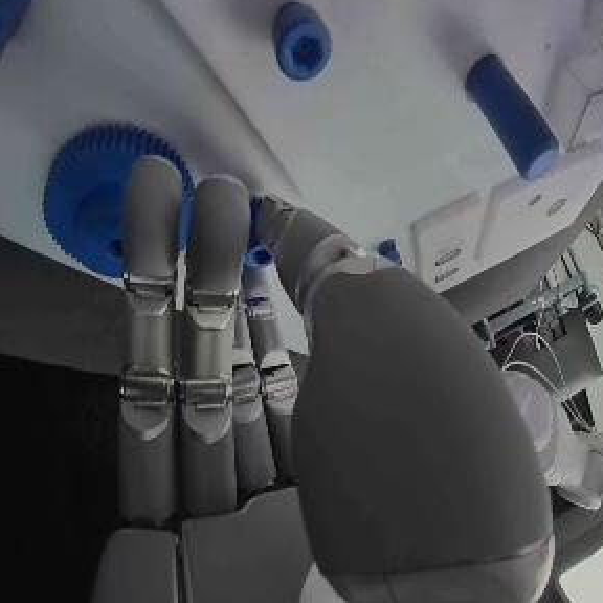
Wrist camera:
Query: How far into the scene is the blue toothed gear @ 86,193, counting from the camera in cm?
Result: Around 8.1 cm
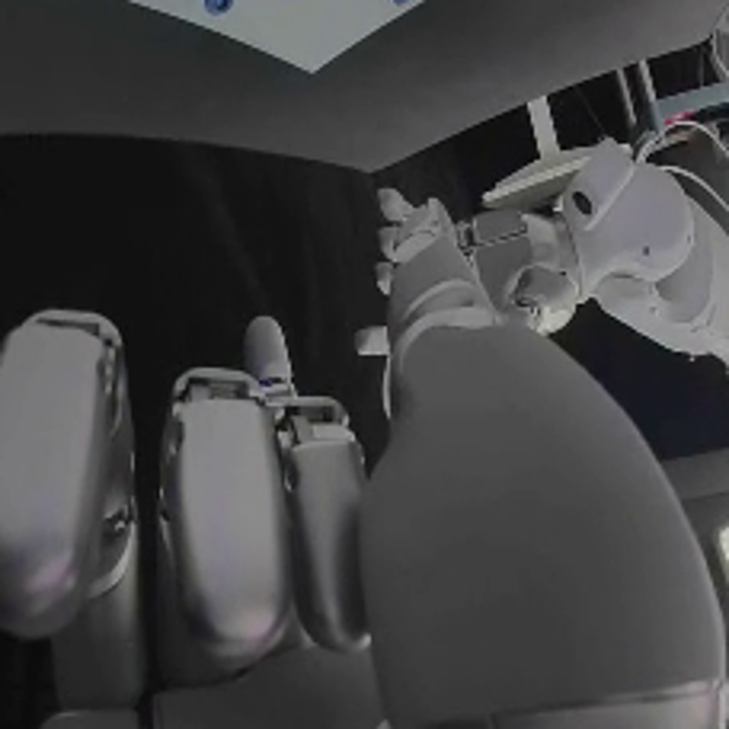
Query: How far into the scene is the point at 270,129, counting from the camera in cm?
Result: Around 45.3 cm
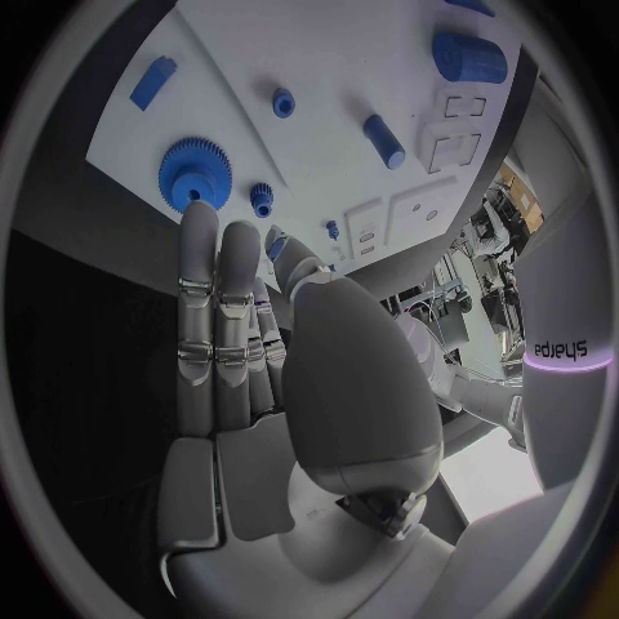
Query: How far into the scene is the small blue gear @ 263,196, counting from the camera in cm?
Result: Around 13.8 cm
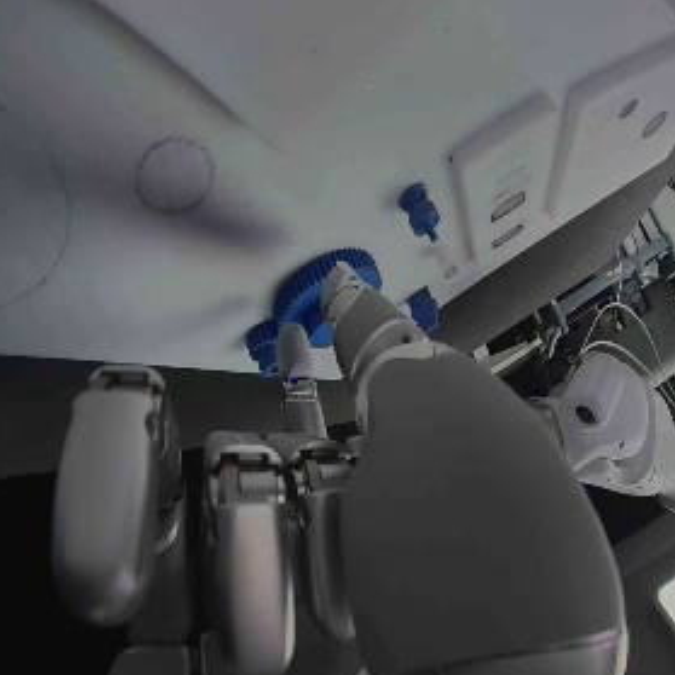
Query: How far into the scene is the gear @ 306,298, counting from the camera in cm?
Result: Around 15.6 cm
